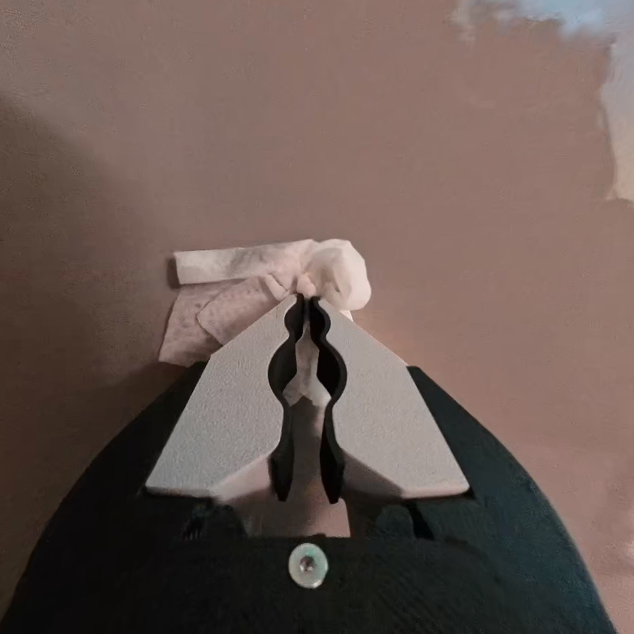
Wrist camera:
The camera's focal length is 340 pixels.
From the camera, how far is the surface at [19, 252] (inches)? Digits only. 4.9
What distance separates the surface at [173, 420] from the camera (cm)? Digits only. 7.6
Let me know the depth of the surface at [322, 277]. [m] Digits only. 0.144
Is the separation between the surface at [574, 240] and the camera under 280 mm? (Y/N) Y
